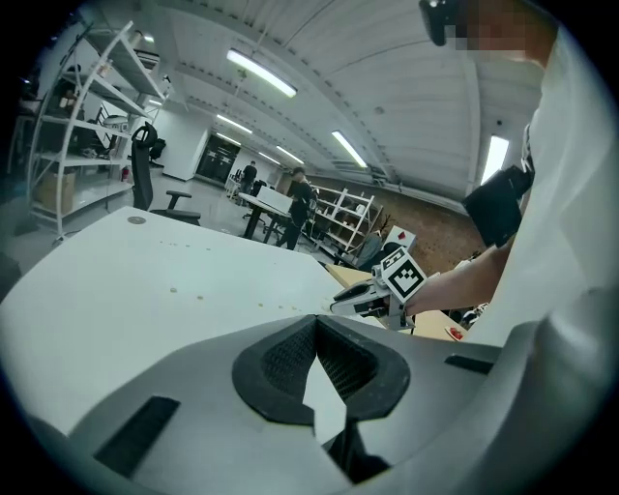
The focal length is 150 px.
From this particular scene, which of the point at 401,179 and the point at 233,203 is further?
the point at 233,203

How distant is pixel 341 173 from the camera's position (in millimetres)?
4658

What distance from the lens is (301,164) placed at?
210.20 inches

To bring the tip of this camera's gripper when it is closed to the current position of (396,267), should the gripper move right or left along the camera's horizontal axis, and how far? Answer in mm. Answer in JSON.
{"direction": "right", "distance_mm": 138}

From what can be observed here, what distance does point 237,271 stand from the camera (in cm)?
34.6

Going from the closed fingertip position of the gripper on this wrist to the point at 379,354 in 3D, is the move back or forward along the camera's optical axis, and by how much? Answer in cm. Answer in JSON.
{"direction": "back", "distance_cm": 4.4}

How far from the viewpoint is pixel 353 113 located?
202.0cm

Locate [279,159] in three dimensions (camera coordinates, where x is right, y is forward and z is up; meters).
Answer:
(-1.348, 5.327, 3.496)

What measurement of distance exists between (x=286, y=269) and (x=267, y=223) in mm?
3907

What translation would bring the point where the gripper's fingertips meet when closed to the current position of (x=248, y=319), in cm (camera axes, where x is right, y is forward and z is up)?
(-12.3, 12.2, -7.9)

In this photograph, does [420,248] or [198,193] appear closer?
[420,248]

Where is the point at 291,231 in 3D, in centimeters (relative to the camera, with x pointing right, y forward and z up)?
(-35.9, 249.3, 24.1)

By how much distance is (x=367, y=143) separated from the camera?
2.51 meters

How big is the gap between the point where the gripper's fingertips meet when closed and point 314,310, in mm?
266

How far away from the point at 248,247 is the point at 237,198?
18.741ft

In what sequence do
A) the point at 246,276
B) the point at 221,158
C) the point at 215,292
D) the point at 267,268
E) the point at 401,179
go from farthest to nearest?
the point at 221,158 > the point at 401,179 > the point at 267,268 > the point at 246,276 > the point at 215,292

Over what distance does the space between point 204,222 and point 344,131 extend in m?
3.45

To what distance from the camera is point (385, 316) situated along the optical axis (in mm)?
265

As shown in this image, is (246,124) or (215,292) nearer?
(215,292)

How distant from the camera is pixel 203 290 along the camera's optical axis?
0.23 m

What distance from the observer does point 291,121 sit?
3.13m

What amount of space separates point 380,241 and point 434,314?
2527mm

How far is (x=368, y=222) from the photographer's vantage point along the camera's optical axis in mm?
3842

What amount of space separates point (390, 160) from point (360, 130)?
116.3cm

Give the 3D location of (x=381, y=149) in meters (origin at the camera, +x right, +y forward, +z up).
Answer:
(1.514, 2.696, 2.113)

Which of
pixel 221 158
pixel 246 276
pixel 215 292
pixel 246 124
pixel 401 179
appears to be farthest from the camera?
pixel 221 158

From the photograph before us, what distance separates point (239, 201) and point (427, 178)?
19.537 ft
